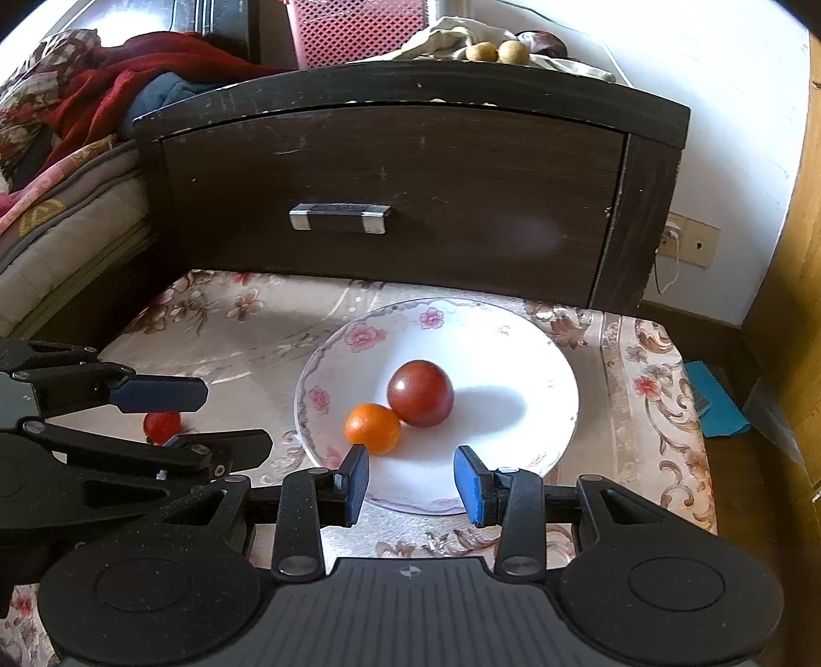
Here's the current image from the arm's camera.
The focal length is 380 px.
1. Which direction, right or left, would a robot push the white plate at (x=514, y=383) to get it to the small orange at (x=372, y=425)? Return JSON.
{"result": "left"}
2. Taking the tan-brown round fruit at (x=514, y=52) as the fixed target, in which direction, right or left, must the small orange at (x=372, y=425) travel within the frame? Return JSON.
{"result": "right"}
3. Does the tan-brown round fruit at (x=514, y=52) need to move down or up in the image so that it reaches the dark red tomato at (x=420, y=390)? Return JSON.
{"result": "down"}
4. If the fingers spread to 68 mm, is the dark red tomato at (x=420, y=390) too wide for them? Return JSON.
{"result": false}
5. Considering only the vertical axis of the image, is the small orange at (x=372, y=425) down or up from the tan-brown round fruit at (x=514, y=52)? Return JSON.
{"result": "down"}
